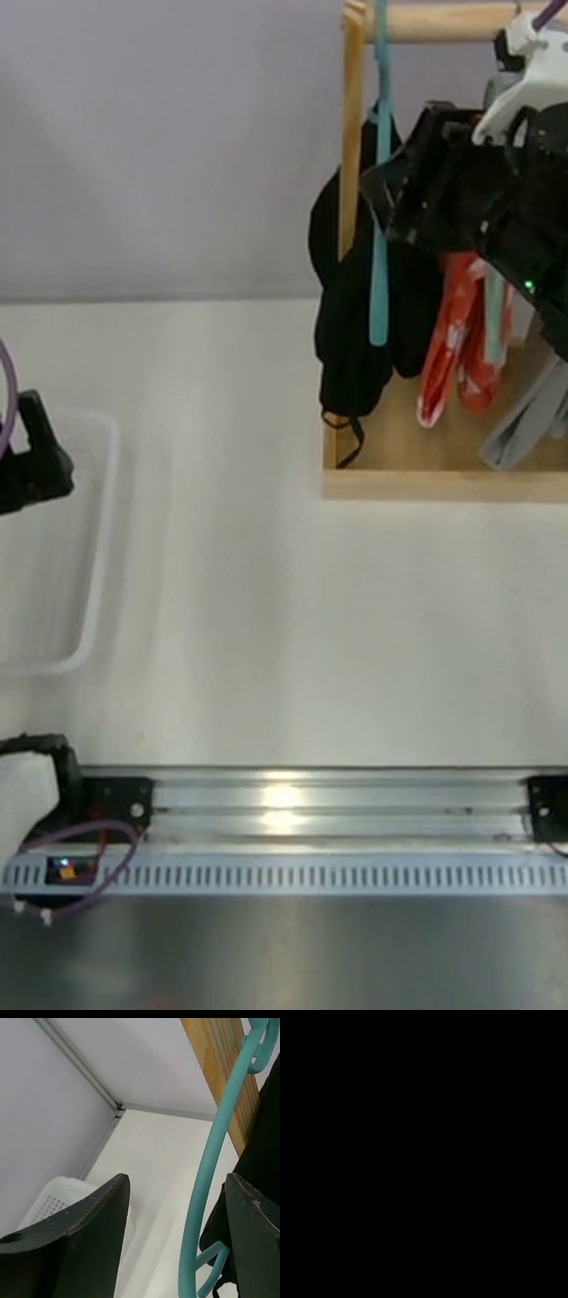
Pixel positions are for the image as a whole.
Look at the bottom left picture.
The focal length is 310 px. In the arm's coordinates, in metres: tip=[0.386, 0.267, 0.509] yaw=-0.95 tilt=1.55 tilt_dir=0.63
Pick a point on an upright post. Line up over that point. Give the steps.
Upright post: pixel (204, 1034)
Going straight down, the gripper lands at: (199, 1208)
Error right in the image: about 0.022 m
Error up in the image: about 0.091 m
Image right, in the arm's axes = (cos(yaw), sin(yaw)) = (cos(-0.95), sin(-0.95)) = (0.582, -0.813)
Image up, in the arm's axes = (-sin(yaw), cos(yaw)) = (0.813, 0.582)
Move = error right * image right + error up * image up = 0.022 * (0.582, -0.813) + 0.091 * (0.813, 0.582) = (0.087, 0.035) m
New position = tip + move = (0.386, 0.267) + (0.087, 0.035) = (0.473, 0.302) m
Length of the move = sqrt(0.087^2 + 0.035^2) = 0.094 m
Lined up to begin with (within 0.02 m)? 0.094 >= 0.02, so no
